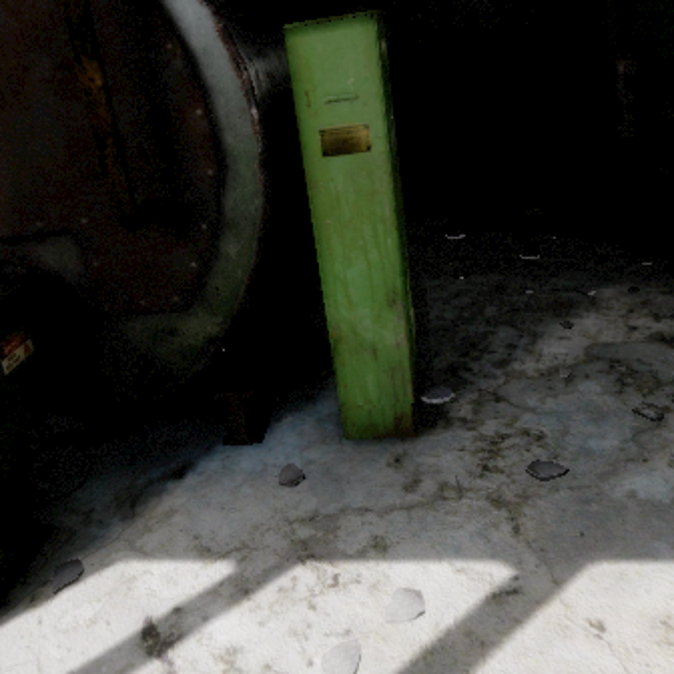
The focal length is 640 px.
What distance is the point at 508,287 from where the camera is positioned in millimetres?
5931

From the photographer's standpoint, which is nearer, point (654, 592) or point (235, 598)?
point (654, 592)

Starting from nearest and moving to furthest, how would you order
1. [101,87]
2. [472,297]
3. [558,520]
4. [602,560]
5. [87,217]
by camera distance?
1. [101,87]
2. [602,560]
3. [558,520]
4. [87,217]
5. [472,297]

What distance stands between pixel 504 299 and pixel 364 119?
2896mm

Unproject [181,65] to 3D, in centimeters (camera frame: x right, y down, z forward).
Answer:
(-82, -143, 314)

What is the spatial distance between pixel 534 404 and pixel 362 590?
5.80ft

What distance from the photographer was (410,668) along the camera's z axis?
2.74 metres

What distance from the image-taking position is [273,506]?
366 cm

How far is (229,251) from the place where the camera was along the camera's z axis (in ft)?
11.9

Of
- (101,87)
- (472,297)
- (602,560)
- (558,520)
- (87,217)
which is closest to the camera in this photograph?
(101,87)

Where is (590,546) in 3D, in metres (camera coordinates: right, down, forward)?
(1.14, 0.92, 3.18)

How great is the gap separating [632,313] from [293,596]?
11.5 feet

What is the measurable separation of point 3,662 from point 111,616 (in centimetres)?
47

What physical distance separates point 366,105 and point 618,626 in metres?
2.55

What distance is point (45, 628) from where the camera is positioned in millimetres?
3095

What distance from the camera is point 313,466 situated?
394 cm

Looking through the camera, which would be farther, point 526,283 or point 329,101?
point 526,283

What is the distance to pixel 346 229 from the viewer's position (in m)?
3.52

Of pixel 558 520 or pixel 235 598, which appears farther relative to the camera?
pixel 558 520

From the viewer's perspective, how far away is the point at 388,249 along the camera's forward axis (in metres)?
3.55

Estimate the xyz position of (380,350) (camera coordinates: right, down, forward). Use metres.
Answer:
(0.24, 0.04, 3.84)

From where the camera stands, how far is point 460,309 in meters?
5.63

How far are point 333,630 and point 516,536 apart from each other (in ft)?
3.22
